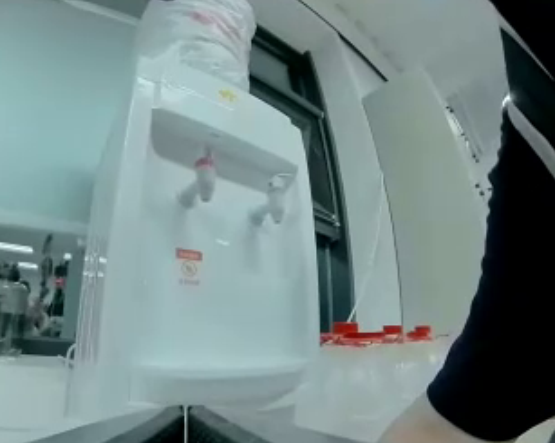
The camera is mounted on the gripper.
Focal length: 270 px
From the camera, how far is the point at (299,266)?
15.7 in
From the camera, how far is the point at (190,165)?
12.7 in
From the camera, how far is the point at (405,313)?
54.4 in
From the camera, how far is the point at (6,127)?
25.2 in
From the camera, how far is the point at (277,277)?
14.8 in
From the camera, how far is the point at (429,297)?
52.7 in
